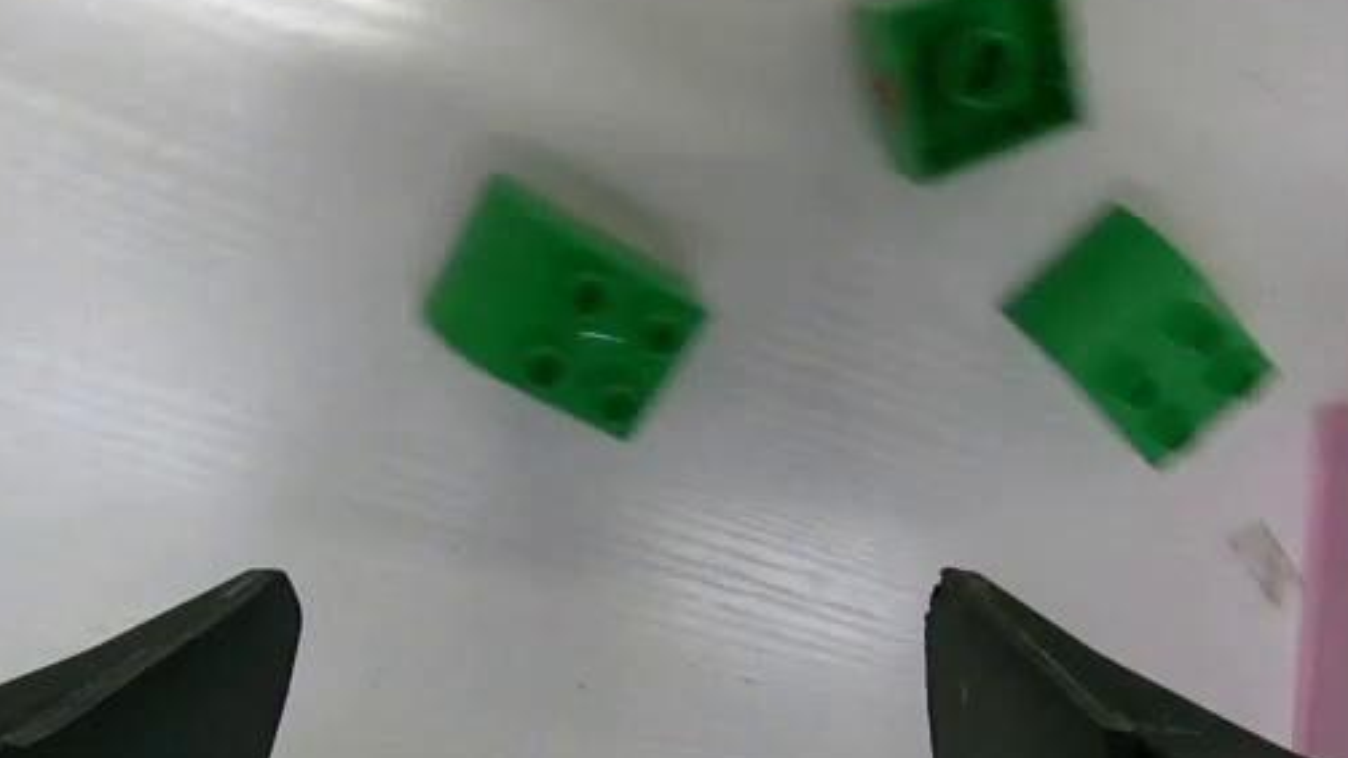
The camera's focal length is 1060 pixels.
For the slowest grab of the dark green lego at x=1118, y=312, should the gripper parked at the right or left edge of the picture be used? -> left
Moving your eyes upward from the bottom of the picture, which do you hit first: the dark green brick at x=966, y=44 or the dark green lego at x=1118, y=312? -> the dark green lego
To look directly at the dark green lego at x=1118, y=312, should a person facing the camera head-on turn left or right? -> left
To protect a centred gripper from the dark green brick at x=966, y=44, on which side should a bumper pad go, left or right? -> right
